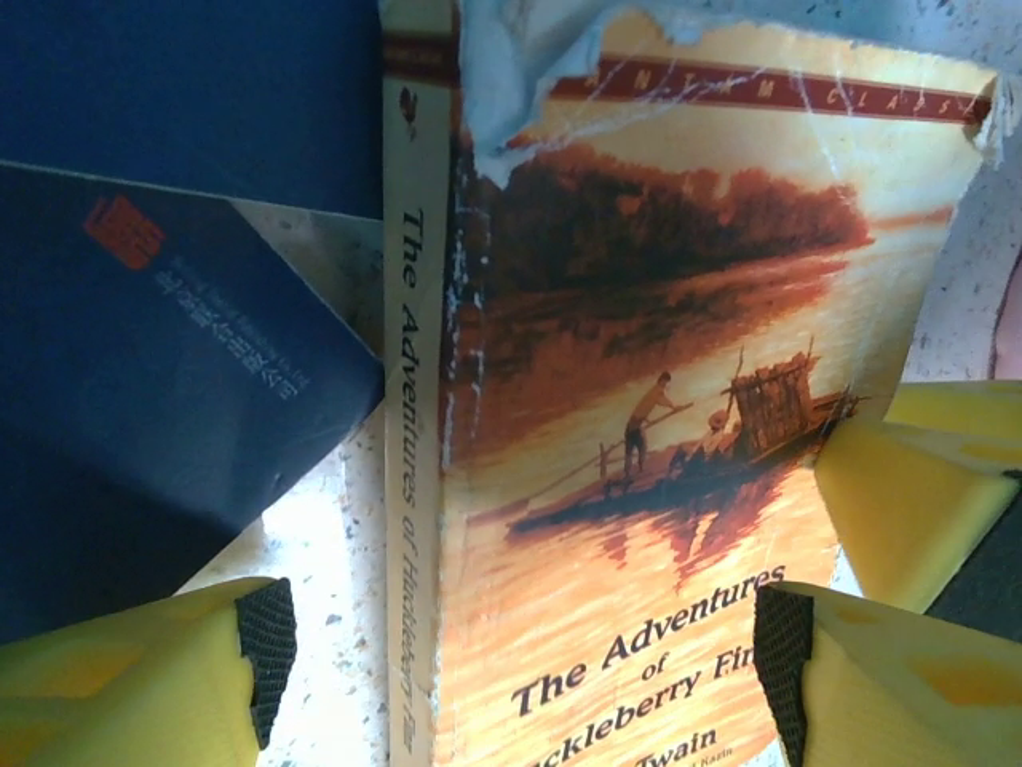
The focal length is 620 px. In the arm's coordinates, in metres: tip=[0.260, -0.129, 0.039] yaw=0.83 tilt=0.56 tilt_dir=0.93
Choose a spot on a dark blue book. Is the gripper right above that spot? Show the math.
Dark blue book: pixel (179, 379)
Going straight down, the gripper lands at: (508, 597)
Error right in the picture ≈ -0.036 m
Error up in the picture ≈ 0.038 m
Picture right, in the arm's axes = (cos(yaw), sin(yaw)) = (cos(0.83), sin(0.83)) = (0.675, 0.738)
Picture up, in the arm's axes = (-sin(yaw), cos(yaw)) = (-0.738, 0.675)
Move = error right · picture right + error up · picture up = -0.036 · (0.675, 0.738) + 0.038 · (-0.738, 0.675) = (-0.052, -0.001) m
New position = tip + move = (0.260, -0.129) + (-0.052, -0.001) = (0.208, -0.130) m
Length of the move = √((-0.052)² + (-0.001)²) = 0.052 m
Lined up (within 0.02 m)? 0.052 ≥ 0.02, so no
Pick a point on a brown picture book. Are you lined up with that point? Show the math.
Brown picture book: pixel (641, 315)
Going straight down, the gripper lands at: (508, 597)
Error right in the picture ≈ 0.020 m
Error up in the picture ≈ 0.043 m
Picture right, in the arm's axes = (cos(yaw), sin(yaw)) = (cos(0.83), sin(0.83)) = (0.675, 0.738)
Picture up, in the arm's axes = (-sin(yaw), cos(yaw)) = (-0.738, 0.675)
Move = error right · picture right + error up · picture up = 0.020 · (0.675, 0.738) + 0.043 · (-0.738, 0.675) = (-0.018, 0.044) m
New position = tip + move = (0.260, -0.129) + (-0.018, 0.044) = (0.242, -0.085) m
Length of the move = √((-0.018)² + 0.044²) = 0.048 m
Lined up (within 0.02 m)? 0.048 ≥ 0.02, so no
